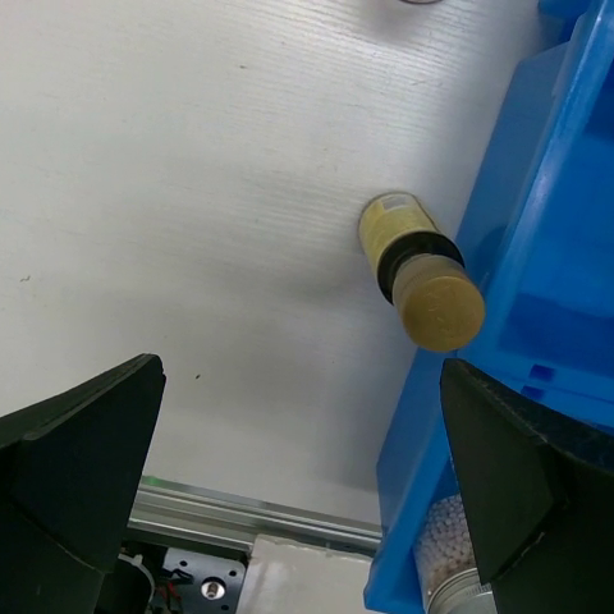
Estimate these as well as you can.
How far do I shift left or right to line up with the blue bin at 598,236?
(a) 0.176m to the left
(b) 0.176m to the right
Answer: b
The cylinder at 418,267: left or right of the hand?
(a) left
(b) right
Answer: b
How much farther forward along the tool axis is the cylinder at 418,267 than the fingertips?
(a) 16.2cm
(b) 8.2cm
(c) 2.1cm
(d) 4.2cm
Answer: d
